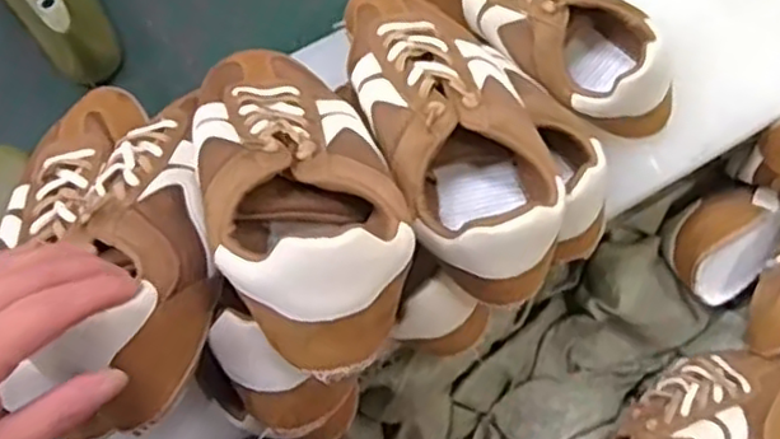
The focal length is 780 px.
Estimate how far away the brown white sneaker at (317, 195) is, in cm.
44.3
